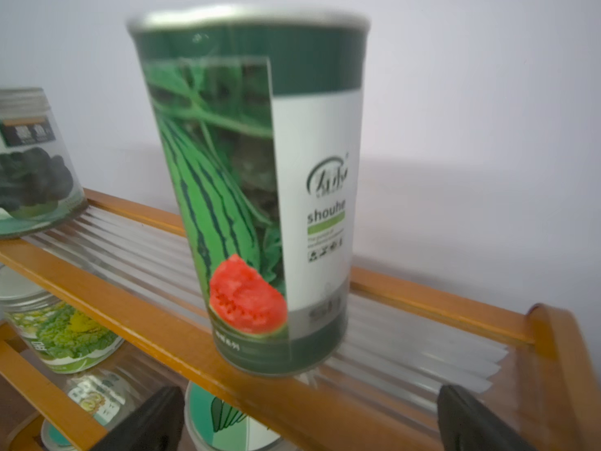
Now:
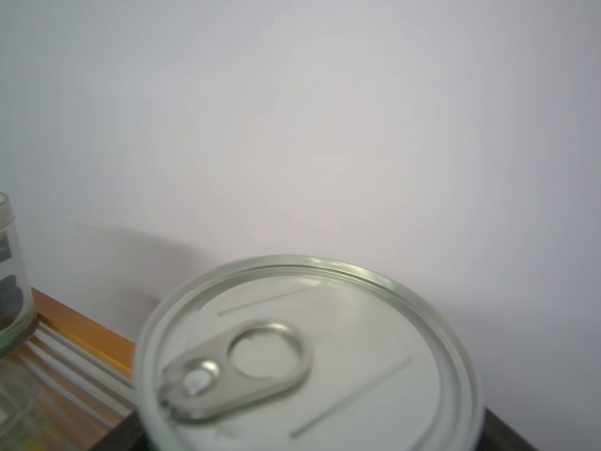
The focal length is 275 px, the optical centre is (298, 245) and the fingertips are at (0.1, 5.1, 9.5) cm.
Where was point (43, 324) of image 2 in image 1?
[92, 206]
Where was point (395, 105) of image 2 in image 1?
out of view
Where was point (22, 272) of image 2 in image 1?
[67, 156]
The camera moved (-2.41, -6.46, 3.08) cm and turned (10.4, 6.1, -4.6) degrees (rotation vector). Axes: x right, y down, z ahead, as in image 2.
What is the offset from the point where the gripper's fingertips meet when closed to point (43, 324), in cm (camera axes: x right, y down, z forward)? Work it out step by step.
In image 1: (92, 206)
Lens distortion: small, but non-square pixels can throw off triangulation
Depth ≈ 21.8 cm
Right of the camera ≈ -20.3 cm
Down from the camera ≈ 5.8 cm
Offset = (right, down, depth) − fingertips = (-20.3, 5.8, 21.8) − (0.1, 5.1, 9.5) = (-20.4, 0.7, 12.3) cm
Between the fingers? no
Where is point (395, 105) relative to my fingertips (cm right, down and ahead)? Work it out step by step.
In image 1: out of view, so can't triangulate
Depth ≈ 22.7 cm
Right of the camera ≈ 8.0 cm
Down from the camera ≈ -10.8 cm
Offset = (right, down, depth) − fingertips = (8.0, -10.8, 22.7) − (0.1, 5.1, 9.5) = (7.9, -15.9, 13.2) cm
Between the fingers? no
